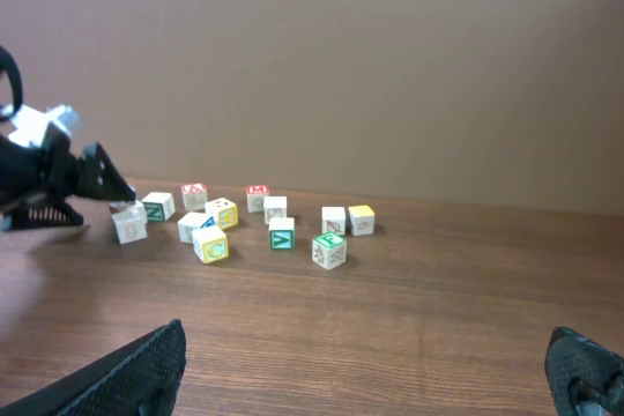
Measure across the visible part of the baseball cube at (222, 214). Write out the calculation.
Physical span ≈ 4.3 cm
Endpoints: (217, 198), (227, 228)
Span in pixels = √((227 - 217)² + (228 - 198)²) = 32 px
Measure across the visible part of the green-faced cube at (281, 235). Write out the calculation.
Physical span ≈ 3.9 cm
Endpoints: (281, 217), (281, 249)
Span in pixels = 249 - 217 = 32 px
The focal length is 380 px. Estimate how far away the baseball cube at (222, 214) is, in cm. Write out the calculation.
Depth = focal length · physical span / span in pixels = 380 · 4.3 / 32 = 51.1 cm
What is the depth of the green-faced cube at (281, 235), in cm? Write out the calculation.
Depth = focal length · physical span / span in pixels = 380 · 3.9 / 32 = 46.3 cm
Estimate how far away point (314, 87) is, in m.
0.569
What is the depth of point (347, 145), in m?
0.607
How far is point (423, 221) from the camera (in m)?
0.569
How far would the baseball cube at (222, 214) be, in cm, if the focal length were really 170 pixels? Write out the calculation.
Depth = focal length · physical span / span in pixels = 170 · 4.3 / 32 = 22.8 cm
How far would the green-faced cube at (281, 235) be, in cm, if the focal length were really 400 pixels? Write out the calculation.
Depth = focal length · physical span / span in pixels = 400 · 3.9 / 32 = 48.8 cm
